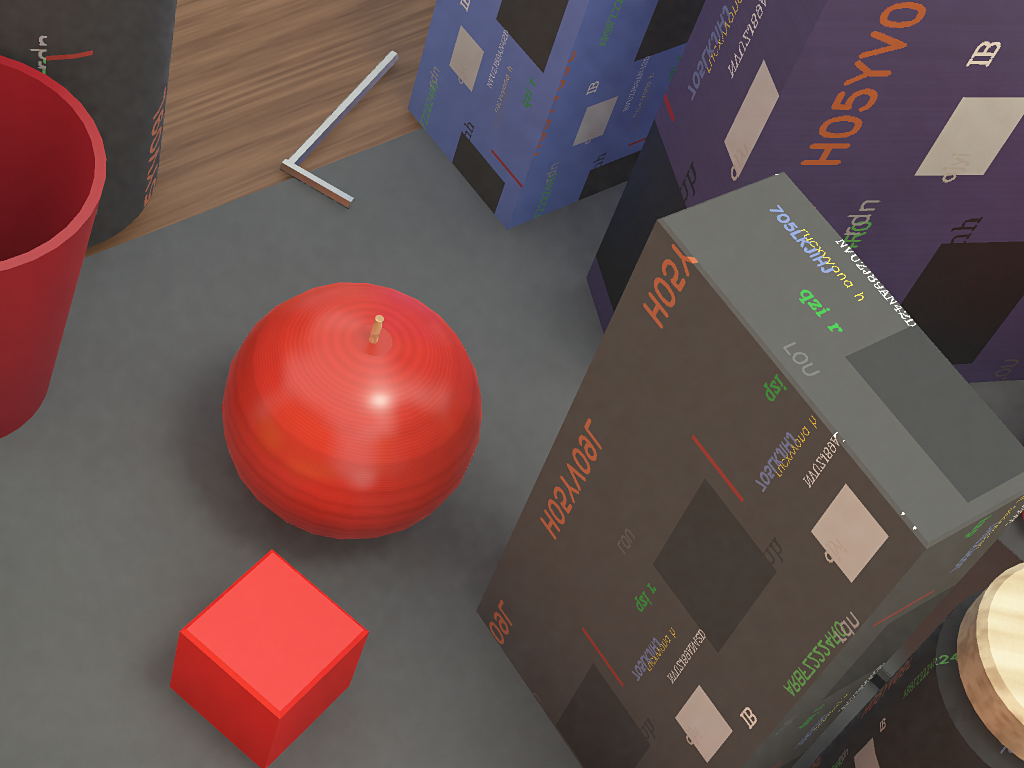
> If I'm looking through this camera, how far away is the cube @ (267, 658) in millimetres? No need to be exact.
466
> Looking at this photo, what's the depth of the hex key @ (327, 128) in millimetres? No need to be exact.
632
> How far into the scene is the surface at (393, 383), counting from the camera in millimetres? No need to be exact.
489
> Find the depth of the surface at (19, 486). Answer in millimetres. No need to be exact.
521
